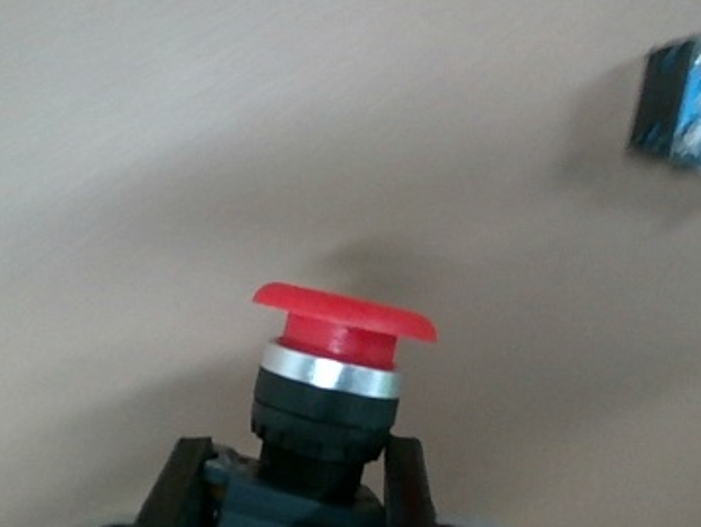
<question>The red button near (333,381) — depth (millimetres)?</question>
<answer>roughly 146 mm</answer>
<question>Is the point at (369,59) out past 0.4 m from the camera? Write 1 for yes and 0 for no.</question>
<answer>0</answer>
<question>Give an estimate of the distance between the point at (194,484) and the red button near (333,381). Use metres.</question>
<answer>roughly 0.033 m</answer>
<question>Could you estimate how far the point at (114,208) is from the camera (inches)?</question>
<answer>roughly 8.6 in</answer>
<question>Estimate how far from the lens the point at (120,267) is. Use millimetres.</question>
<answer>roughly 222 mm</answer>
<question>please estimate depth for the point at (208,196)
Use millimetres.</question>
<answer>roughly 222 mm</answer>
